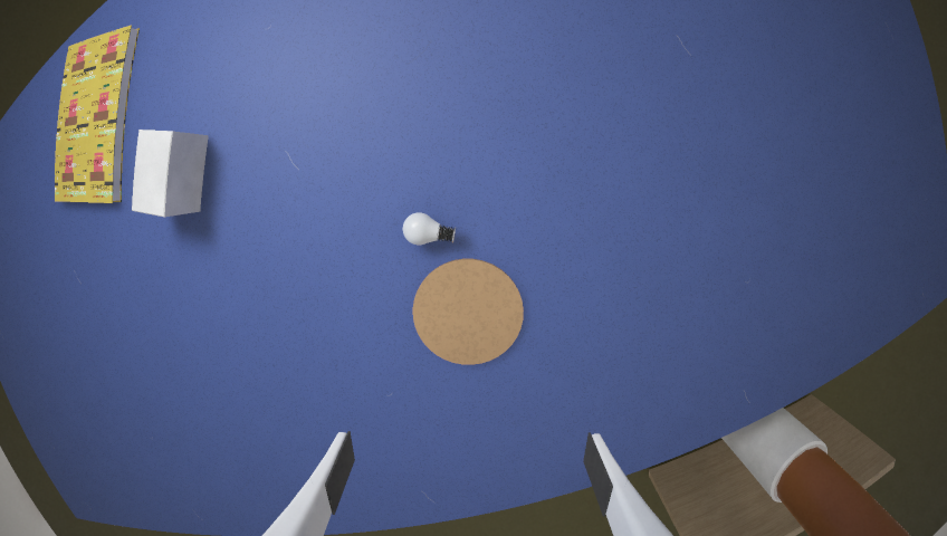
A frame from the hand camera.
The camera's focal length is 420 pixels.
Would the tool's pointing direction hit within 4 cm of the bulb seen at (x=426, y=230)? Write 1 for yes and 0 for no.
0
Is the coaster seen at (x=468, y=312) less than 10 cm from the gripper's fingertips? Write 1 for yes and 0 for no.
0
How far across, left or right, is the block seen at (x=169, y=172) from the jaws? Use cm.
23.1 cm left
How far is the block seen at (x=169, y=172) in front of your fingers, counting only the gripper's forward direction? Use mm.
around 131 mm
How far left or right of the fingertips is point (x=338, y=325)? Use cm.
10.7 cm left
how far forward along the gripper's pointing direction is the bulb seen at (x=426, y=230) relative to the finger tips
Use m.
around 0.152 m
